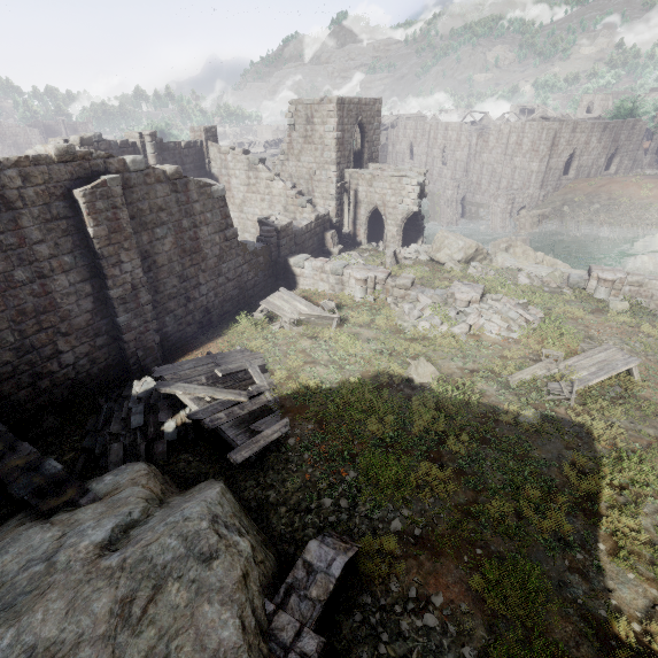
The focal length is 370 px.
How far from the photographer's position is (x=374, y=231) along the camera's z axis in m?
30.9

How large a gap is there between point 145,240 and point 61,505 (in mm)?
8391

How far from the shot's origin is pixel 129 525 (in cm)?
655

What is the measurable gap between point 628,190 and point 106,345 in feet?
163

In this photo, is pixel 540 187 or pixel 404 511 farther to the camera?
pixel 540 187

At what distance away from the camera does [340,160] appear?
25836mm

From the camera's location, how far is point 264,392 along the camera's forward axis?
1172 centimetres

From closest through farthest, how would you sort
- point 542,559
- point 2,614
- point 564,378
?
point 2,614 → point 542,559 → point 564,378

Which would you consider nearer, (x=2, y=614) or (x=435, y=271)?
(x=2, y=614)

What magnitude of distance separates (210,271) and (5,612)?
12.2 metres

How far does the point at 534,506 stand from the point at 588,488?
134 cm

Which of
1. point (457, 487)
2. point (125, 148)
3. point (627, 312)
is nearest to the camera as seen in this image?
point (457, 487)

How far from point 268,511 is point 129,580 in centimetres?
330

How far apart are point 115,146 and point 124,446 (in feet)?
57.5

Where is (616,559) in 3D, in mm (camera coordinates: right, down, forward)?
(5201, 4176, 7064)

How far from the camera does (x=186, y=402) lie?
32.7ft

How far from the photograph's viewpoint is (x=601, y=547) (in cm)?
734

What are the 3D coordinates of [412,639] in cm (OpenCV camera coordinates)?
(133, 497, 618)

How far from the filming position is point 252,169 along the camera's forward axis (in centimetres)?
2369

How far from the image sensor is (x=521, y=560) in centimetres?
718

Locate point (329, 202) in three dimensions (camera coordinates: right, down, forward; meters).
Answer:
(-0.05, -9.52, 27.18)

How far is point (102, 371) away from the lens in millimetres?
12255

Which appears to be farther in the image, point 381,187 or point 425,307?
point 381,187
